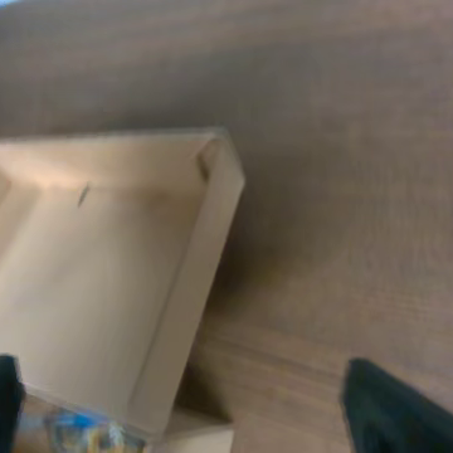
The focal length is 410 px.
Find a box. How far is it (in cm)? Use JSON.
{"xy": [52, 271], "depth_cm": 24.8}
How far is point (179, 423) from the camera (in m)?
0.23
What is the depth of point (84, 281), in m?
0.23
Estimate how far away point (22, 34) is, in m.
0.55
